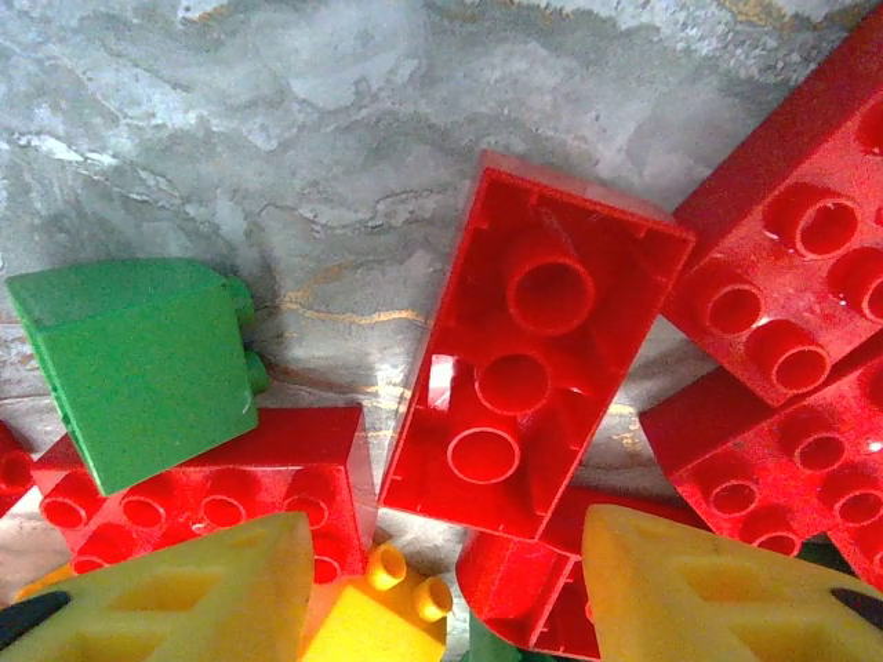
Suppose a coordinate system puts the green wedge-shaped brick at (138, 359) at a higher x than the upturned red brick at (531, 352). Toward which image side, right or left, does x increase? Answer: left
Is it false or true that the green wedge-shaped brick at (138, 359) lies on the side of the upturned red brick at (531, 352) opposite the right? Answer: true
